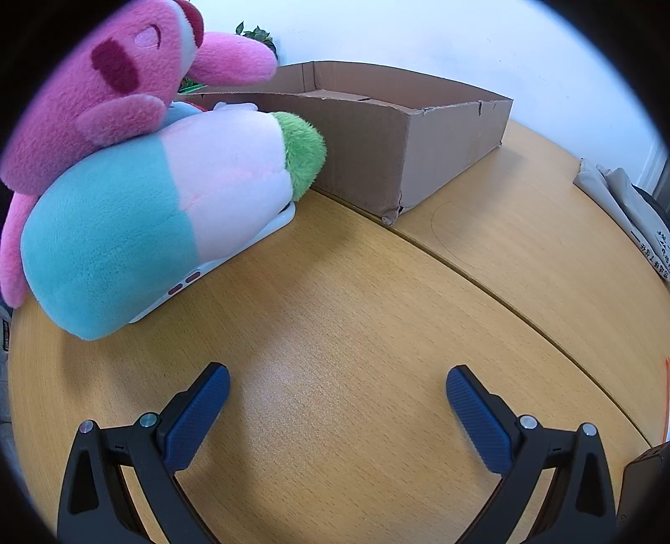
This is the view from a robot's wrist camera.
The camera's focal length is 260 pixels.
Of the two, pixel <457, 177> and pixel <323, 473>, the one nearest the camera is pixel <323, 473>.
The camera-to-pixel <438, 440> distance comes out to 4 inches.
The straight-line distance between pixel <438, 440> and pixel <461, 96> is 19 inches.
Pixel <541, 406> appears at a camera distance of 4 inches.
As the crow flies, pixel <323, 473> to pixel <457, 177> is 11 inches.
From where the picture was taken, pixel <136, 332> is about 5 inches away.
